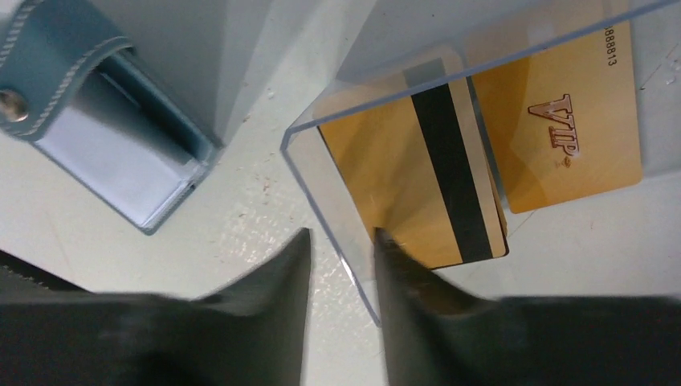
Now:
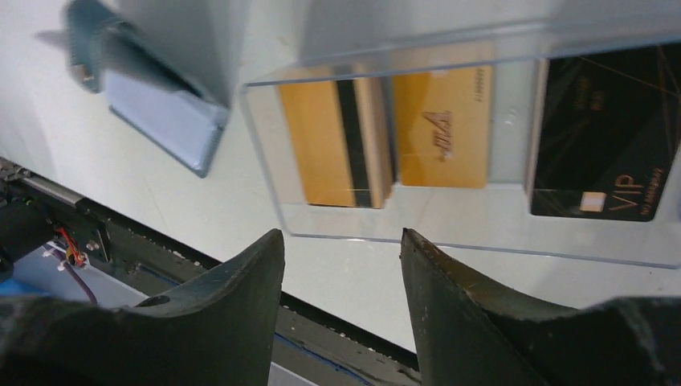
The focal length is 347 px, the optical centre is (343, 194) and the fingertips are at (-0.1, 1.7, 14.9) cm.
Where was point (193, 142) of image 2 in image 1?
[146, 197]
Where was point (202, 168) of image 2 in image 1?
[152, 226]
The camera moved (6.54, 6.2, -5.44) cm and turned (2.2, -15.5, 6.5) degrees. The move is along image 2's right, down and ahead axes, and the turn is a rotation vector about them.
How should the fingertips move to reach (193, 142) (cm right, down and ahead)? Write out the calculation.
In image 1: (146, 197)
Lens distortion: small
With the camera's turn undone = (146, 197) rotated by (-2.2, 15.5, -6.5) degrees = (258, 224)
Shift in y = 224 − 142 = 82 px
Pixels from centre = 224 − 194 = 30 px
Depth = (focal length × move down − pixels from centre × move ahead) ÷ shift = (347 × 6.2 − 30 × (-5.44)) ÷ 82 = (2151.4 − (-163.2)) ÷ 82 = 2314.6 ÷ 82 = 28.2 cm
Right of the camera = (x − centre x) × depth ÷ focal length = (193 − 343) × 28.2 ÷ 347 = -12.2 cm
Down from the camera = (y − centre y) × depth ÷ focal length = (142 − 194) × 28.2 ÷ 347 = -4.2 cm
Offset = (right, down, depth) − fingertips = (-12.2, -4.2, 28.2) − (-0.1, 1.7, 14.9) = (-12.1, -5.9, 13.3) cm
Would the fingertips close on that exact spot? no
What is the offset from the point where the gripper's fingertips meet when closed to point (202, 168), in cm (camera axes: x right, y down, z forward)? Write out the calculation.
In image 1: (152, 226)
Lens distortion: small
With the camera's turn undone = (152, 226) rotated by (-2.2, 15.5, -6.5) degrees = (265, 250)
Shift in y = 250 − 168 = 82 px
Pixels from centre = 250 − 194 = 56 px
Depth = (focal length × move down − pixels from centre × move ahead) ÷ shift = (347 × 6.2 − 56 × (-5.44)) ÷ 82 = (2151.4 − (-304.64)) ÷ 82 = 2456.04 ÷ 82 = 30.0 cm
Right of the camera = (x − centre x) × depth ÷ focal length = (202 − 343) × 30.0 ÷ 347 = -12.2 cm
Down from the camera = (y − centre y) × depth ÷ focal length = (168 − 194) × 30.0 ÷ 347 = -2.2 cm
Offset = (right, down, depth) − fingertips = (-12.2, -2.2, 30.0) − (-0.1, 1.7, 14.9) = (-12.1, -3.9, 15.1) cm
Would the fingertips close on that exact spot? no
